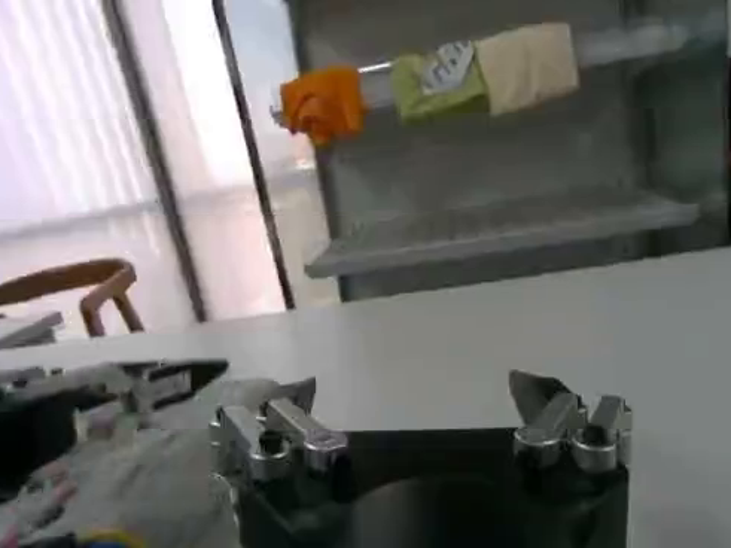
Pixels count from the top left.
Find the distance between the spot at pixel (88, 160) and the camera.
1.99 meters
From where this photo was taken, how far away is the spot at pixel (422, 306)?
0.58 meters
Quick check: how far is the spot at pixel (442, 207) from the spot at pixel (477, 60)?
0.53 meters
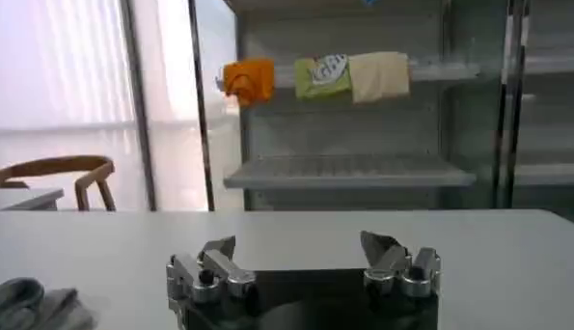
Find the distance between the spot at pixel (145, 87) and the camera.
1.88 meters
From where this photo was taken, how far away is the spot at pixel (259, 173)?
1.27 meters
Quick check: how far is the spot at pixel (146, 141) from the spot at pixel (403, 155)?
1.46 meters
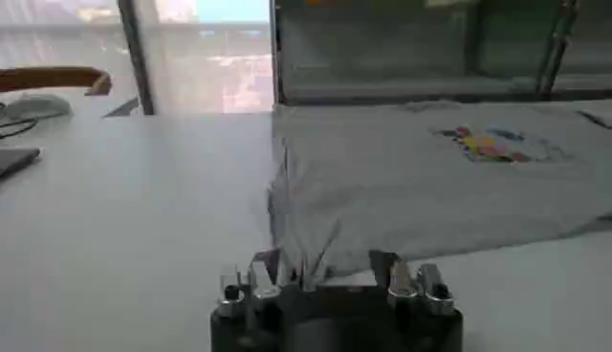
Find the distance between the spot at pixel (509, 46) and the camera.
1.29 meters
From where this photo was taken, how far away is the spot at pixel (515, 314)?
0.19 meters
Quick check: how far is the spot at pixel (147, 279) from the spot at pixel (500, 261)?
0.26 meters
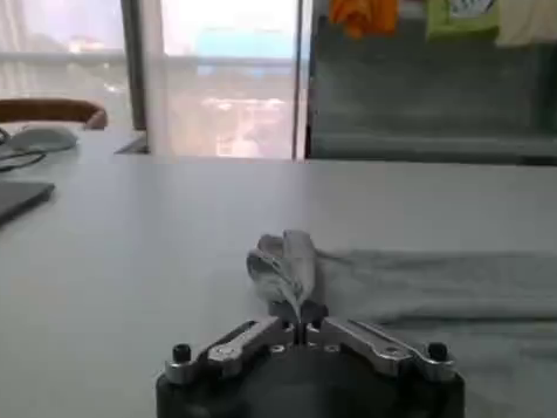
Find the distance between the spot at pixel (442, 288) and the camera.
0.28 meters
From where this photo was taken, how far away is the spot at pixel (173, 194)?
0.45 meters
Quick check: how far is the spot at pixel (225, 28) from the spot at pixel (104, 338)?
1.61 meters
